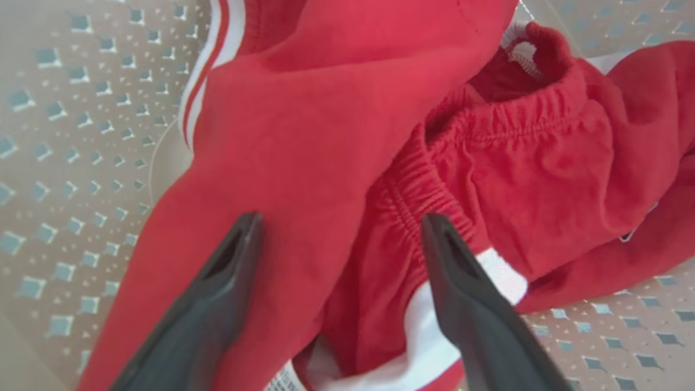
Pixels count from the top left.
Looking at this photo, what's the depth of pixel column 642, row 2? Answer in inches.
around 7.7 in
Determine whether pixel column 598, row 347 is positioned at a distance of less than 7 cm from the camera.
nope
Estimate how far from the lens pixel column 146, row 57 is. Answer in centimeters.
around 14.1 cm
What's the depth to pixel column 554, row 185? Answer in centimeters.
around 15.5 cm
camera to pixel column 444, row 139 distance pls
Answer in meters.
around 0.145 m
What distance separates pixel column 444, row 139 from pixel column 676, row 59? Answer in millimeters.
around 118 mm
